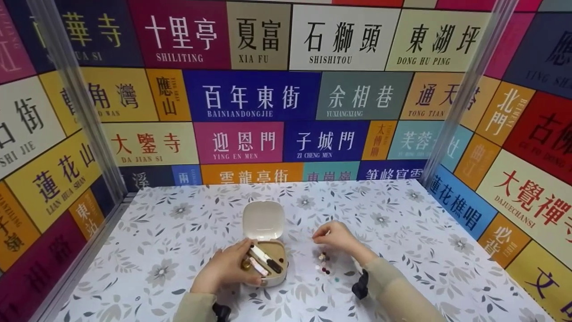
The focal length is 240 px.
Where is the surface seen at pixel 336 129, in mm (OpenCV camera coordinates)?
(182, -113, 855)

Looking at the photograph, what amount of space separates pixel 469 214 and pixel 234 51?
0.924 metres

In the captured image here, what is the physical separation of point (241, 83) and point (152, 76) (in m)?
0.253

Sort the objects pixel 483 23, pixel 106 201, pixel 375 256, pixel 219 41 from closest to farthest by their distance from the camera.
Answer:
1. pixel 375 256
2. pixel 219 41
3. pixel 483 23
4. pixel 106 201

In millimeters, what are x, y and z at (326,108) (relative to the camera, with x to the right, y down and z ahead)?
(134, -177, 797)

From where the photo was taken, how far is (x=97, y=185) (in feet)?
2.497

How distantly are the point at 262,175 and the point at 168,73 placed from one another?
0.459 meters

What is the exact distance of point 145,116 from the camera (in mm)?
745

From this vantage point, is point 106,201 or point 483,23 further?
point 106,201

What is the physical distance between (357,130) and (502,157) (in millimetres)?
418

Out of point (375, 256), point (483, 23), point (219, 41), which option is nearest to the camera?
point (375, 256)

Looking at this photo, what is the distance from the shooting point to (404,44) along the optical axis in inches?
28.25

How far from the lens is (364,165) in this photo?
0.946 meters

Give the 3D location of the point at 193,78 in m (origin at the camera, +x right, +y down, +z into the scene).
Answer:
(-0.272, -0.245, 0.695)

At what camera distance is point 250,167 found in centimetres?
89.1

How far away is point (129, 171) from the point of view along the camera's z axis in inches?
32.58

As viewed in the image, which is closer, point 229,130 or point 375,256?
point 375,256

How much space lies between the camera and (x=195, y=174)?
873 millimetres

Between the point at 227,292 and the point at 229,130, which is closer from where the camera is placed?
the point at 227,292

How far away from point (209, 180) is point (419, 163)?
84.7 cm

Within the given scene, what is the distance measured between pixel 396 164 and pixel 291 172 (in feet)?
1.416

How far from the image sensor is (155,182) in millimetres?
869

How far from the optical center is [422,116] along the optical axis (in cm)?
85.9
